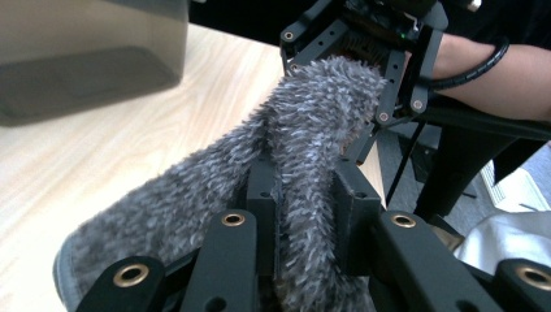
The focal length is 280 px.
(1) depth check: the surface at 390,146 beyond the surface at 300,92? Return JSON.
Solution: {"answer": true}
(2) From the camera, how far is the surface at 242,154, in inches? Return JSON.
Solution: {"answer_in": 3.7}
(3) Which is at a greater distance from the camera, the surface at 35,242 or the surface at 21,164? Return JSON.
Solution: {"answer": "surface at 21,164"}
